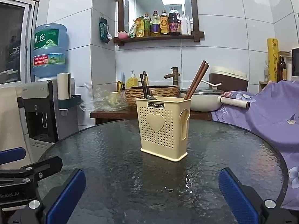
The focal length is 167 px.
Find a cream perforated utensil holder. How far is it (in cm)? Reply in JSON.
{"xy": [163, 129], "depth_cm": 42.1}
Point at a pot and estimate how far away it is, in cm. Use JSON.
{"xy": [201, 101], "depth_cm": 92.4}
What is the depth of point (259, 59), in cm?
114.6
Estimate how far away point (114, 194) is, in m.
0.299
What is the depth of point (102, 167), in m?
0.400
